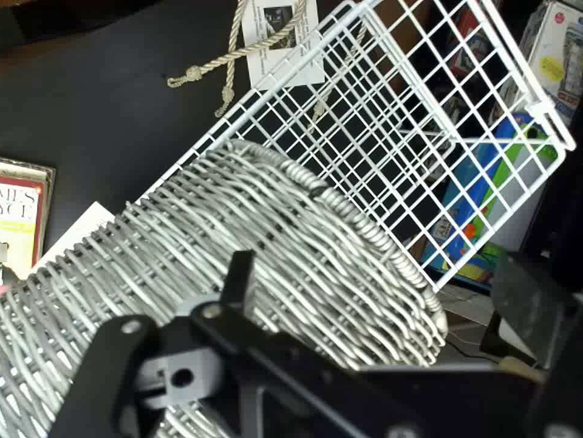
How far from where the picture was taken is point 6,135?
66.9cm

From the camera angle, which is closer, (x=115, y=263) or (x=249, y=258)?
(x=249, y=258)

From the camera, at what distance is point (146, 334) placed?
10.4cm

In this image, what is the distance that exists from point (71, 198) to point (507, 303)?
0.687 meters

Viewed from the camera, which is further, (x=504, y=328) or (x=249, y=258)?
(x=504, y=328)

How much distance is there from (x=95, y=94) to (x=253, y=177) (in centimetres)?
57.5

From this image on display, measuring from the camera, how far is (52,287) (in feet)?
0.650

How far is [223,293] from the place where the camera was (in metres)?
0.127

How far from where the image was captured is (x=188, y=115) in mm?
718

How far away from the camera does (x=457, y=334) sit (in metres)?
1.174

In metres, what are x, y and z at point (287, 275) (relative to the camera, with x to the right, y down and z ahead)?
(-0.002, 0.025, 0.195)

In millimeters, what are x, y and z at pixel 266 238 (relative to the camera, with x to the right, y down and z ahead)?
(-11, 9, 198)

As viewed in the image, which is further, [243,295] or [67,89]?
[67,89]

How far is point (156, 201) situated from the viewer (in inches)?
8.83

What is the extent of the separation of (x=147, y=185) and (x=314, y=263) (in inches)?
22.86

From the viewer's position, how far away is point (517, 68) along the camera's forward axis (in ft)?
1.373

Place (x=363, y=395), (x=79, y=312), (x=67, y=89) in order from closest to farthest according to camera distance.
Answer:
(x=363, y=395), (x=79, y=312), (x=67, y=89)

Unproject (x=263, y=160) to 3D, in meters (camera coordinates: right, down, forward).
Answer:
(-0.014, -0.030, 0.225)

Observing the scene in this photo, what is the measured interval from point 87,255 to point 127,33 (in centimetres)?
58.5

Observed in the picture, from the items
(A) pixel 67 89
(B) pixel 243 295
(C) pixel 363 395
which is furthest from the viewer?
(A) pixel 67 89

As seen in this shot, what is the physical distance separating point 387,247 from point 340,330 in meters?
0.045

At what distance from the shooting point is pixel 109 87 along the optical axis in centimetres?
68.8

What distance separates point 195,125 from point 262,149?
1.725 ft
